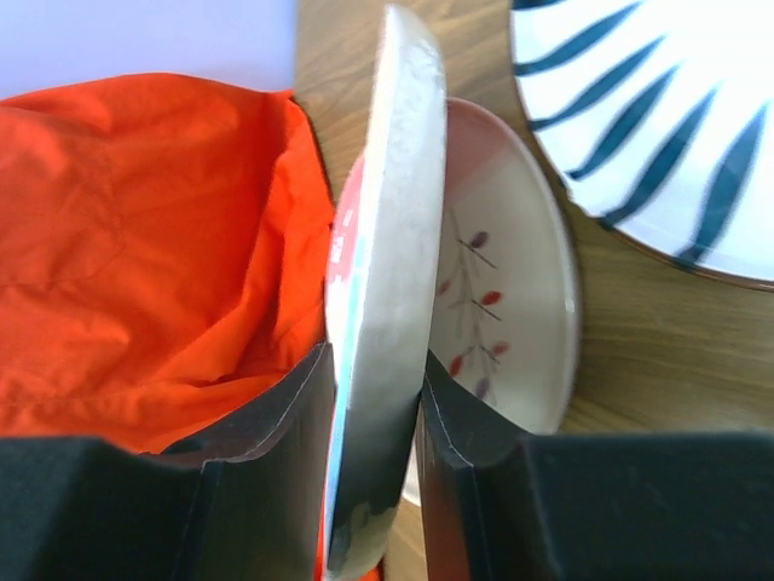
- Would you say the plate at (646, 105) is less than 240 millimeters from the gripper's fingertips? Reply YES or NO.
- YES
